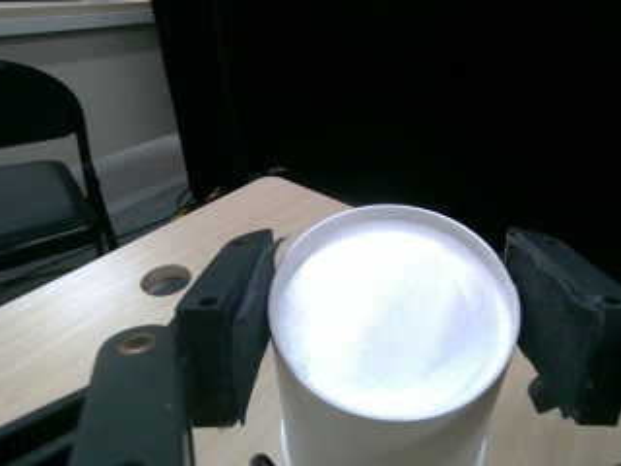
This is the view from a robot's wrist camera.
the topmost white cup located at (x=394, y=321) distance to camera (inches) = 3.3
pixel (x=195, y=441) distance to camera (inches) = 12.3
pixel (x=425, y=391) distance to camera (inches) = 3.0
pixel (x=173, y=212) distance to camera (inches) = 71.3
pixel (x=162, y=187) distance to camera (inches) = 75.5
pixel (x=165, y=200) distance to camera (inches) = 74.2
